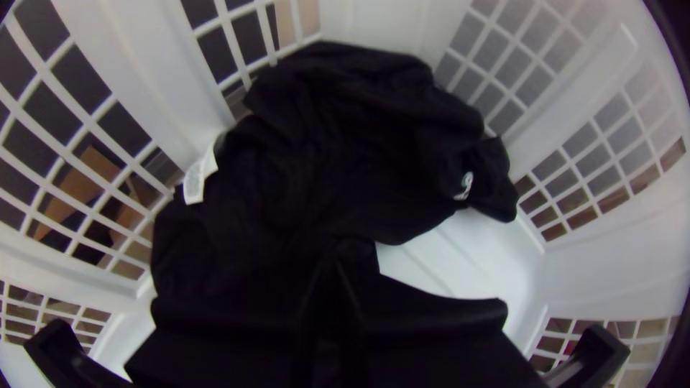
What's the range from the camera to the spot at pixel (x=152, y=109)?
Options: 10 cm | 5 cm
10 cm
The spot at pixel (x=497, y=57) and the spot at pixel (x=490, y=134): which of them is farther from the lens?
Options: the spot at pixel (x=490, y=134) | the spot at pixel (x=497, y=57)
the spot at pixel (x=490, y=134)
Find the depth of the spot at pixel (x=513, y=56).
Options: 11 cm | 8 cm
11 cm
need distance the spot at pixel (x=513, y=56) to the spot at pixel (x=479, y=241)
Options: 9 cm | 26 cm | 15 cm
15 cm
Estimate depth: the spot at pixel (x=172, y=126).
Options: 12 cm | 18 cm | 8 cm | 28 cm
12 cm
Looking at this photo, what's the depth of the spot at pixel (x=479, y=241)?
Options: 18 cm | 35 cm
18 cm
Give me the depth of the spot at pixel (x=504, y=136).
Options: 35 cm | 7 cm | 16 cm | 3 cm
16 cm
